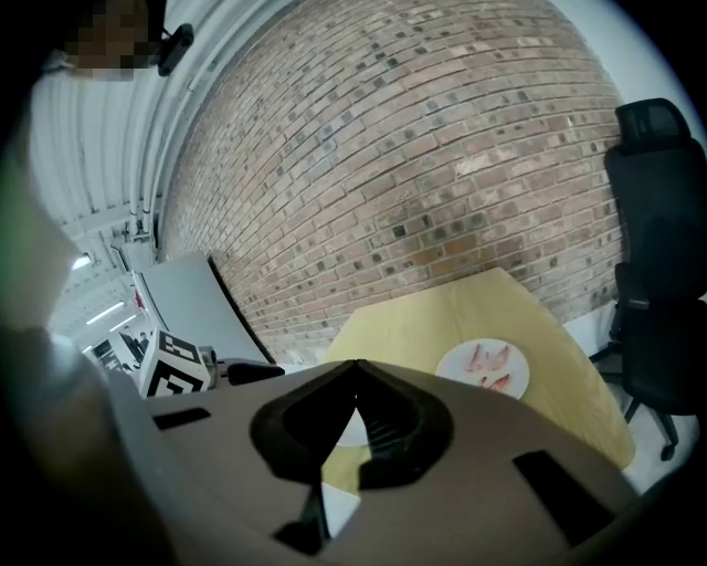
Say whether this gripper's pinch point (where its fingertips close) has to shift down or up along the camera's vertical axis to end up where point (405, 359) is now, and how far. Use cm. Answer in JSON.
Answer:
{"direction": "down", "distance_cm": 13.2}

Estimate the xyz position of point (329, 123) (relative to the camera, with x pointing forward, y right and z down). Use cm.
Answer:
(49.4, -9.7, -58.6)

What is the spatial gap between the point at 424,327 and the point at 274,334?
1.116 meters

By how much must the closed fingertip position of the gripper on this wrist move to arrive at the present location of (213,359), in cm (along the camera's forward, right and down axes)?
(6.9, -18.9, 6.1)

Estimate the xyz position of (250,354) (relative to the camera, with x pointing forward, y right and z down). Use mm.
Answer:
(1190, -884, 646)

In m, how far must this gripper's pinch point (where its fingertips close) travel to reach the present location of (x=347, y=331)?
0.514

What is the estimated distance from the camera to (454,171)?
0.436 metres

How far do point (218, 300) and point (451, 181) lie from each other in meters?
1.590

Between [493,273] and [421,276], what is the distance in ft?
0.837

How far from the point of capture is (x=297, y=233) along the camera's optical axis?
73.1cm

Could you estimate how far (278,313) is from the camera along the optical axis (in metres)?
1.015

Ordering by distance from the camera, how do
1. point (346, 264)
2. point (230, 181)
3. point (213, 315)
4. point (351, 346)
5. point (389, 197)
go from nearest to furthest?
point (351, 346) → point (389, 197) → point (346, 264) → point (230, 181) → point (213, 315)

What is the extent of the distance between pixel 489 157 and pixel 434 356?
610mm

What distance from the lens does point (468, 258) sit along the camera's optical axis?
0.520m

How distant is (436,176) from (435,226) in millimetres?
166

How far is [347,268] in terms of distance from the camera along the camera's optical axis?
2.326ft

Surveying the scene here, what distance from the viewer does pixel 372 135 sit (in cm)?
47.1

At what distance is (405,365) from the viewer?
1.070ft

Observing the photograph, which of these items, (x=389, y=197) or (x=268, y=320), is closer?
(x=389, y=197)

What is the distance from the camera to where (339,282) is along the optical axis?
2.468 ft

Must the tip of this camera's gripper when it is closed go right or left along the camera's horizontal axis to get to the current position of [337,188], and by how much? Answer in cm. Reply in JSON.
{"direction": "left", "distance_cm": 6.2}

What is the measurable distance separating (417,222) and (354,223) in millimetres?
234

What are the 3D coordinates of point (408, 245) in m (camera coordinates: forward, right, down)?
(0.585, 0.192, -0.115)

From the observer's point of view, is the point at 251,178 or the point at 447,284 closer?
the point at 447,284

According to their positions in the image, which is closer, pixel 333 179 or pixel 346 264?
pixel 333 179

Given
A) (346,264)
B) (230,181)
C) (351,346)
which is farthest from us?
(230,181)

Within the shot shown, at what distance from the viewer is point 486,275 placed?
1.550 ft
